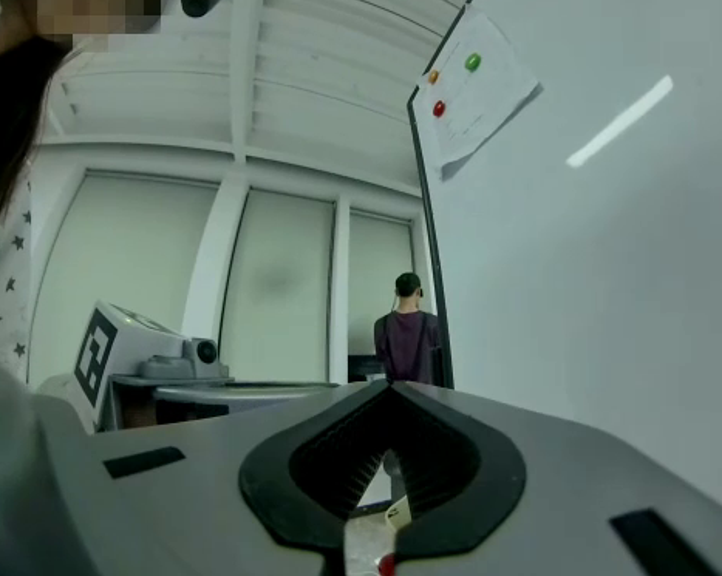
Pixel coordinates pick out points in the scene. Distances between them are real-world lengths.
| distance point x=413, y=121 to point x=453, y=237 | 31.5 cm |
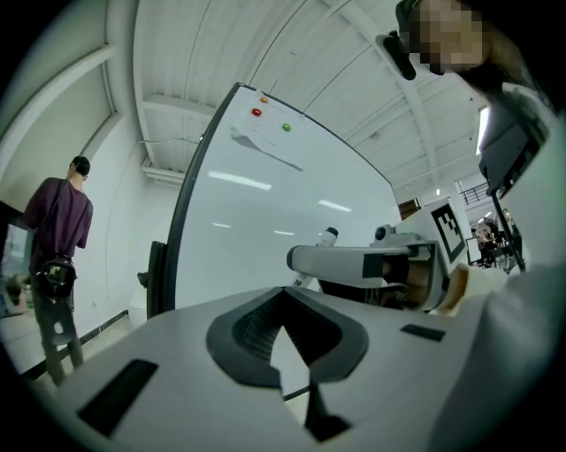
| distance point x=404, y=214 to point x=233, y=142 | 423.3 cm |
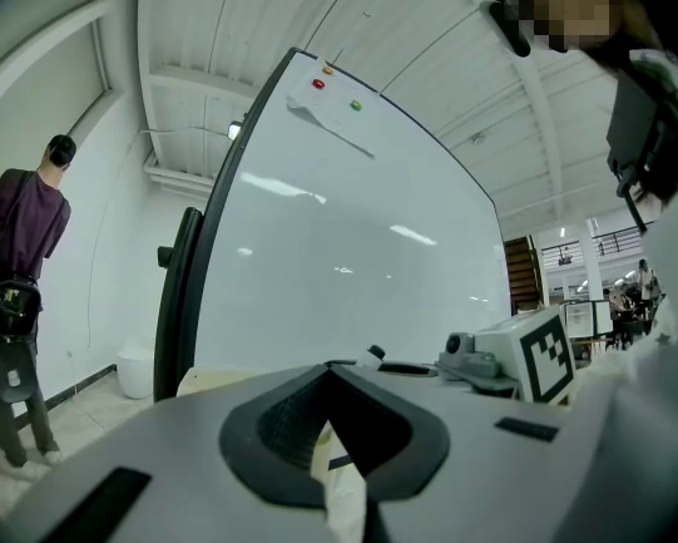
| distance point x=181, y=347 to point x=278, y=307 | 11.2 cm |
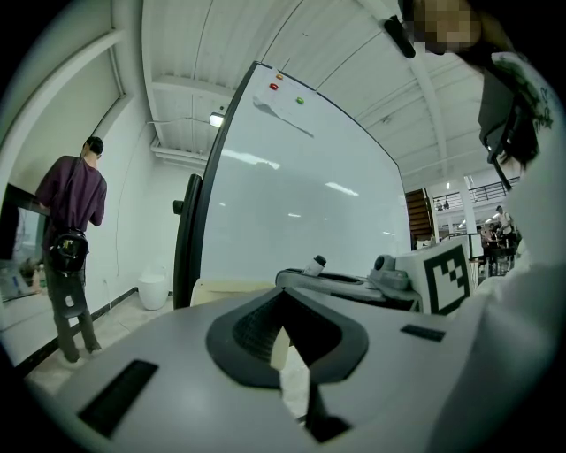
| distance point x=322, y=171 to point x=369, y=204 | 23.0 cm |
